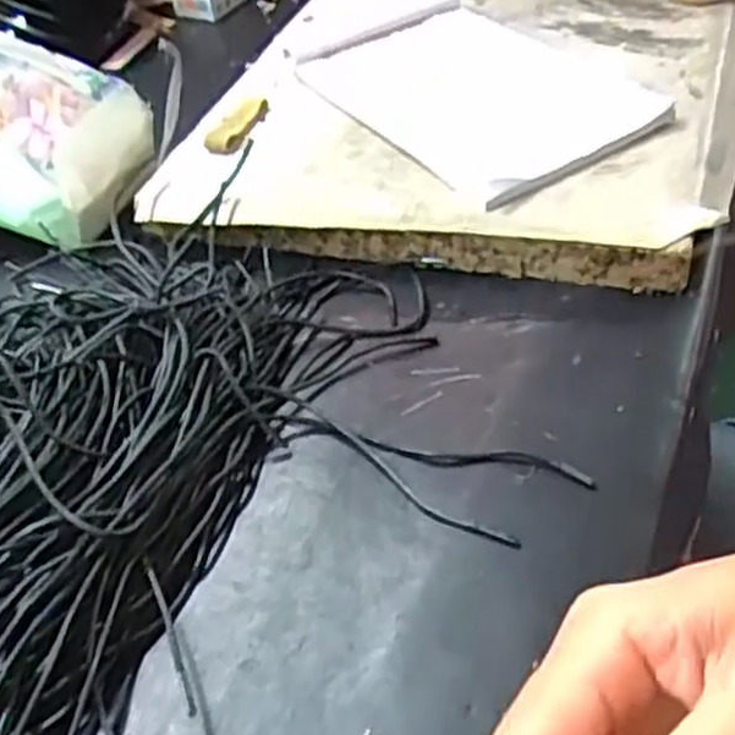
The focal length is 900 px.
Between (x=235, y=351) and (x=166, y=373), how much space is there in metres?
0.035

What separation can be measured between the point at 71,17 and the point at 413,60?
0.928 feet

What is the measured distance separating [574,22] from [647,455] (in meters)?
0.360

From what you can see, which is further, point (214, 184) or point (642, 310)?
point (214, 184)

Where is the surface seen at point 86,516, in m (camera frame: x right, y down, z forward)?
(-0.101, 0.054, 0.325)

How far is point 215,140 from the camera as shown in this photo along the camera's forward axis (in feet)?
1.739

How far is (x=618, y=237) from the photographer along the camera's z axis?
0.419 metres

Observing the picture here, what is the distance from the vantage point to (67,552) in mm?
320

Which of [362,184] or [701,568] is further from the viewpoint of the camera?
[362,184]

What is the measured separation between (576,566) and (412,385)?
0.119 meters

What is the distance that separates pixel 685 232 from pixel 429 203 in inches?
4.97

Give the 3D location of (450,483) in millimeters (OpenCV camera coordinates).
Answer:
(33, 47, 358)

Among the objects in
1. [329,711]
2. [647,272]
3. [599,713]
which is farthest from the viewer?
[647,272]

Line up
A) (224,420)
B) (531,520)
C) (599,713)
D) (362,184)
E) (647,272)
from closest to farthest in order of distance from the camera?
(599,713), (531,520), (224,420), (647,272), (362,184)

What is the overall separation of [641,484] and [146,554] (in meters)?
0.190

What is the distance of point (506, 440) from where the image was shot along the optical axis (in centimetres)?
37.0

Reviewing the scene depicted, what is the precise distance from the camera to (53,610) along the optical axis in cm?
31.1

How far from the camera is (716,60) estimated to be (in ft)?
1.754

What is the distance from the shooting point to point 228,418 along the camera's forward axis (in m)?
0.382

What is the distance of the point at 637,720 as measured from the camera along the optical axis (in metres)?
0.195

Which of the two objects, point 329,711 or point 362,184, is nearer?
point 329,711

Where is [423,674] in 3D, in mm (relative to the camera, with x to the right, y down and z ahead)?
(19, 103, 298)

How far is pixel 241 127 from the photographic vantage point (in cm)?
54.0
